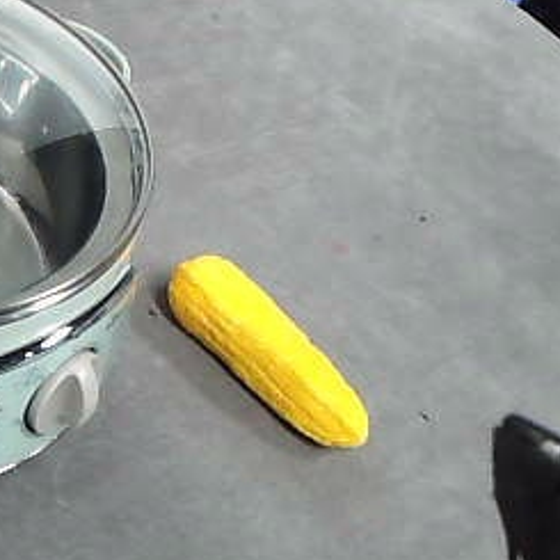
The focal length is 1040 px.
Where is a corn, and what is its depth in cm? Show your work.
Pixel: (218, 302)
Endpoints: (179, 268), (365, 438)
Apparent size = sqrt((365 - 179)^2 + (438 - 268)^2) = 252 px
True size: about 13.3 cm
Distance from the camera = focal length * true size / apparent size = 1040 * 13.3 / 252 = 54.9 cm
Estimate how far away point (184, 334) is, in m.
0.582
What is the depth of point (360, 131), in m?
0.794
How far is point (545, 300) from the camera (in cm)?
70.7
